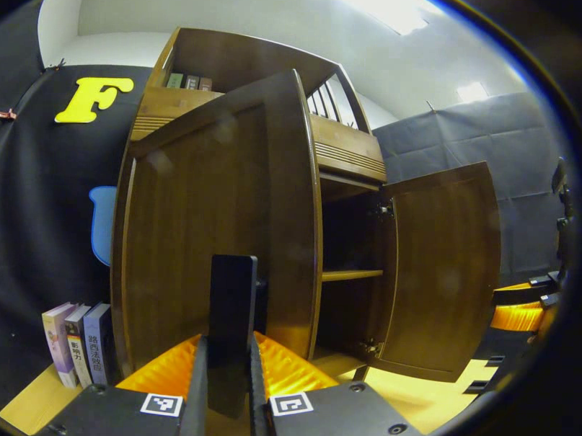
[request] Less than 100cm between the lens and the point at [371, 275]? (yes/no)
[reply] Yes.
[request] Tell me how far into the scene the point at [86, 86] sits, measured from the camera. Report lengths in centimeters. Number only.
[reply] 52.5
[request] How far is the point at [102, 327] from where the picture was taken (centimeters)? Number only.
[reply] 31.4
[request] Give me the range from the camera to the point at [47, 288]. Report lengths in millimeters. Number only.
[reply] 391
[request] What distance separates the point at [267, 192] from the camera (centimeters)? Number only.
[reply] 16.3
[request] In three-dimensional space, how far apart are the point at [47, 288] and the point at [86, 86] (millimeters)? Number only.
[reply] 955
